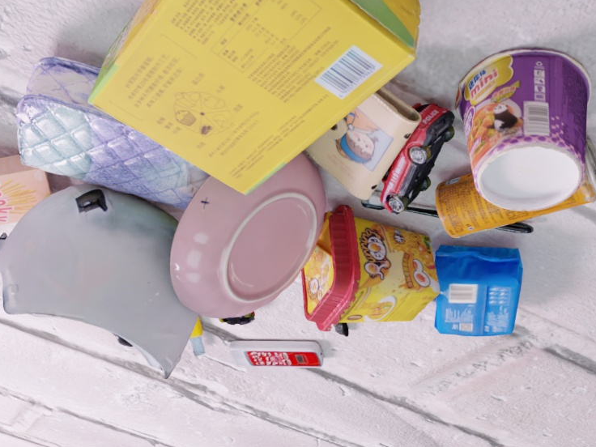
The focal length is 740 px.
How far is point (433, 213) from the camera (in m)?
0.768
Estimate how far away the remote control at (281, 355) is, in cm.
108.0
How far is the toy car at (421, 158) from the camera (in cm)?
69.3
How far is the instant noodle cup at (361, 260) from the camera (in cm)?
81.0
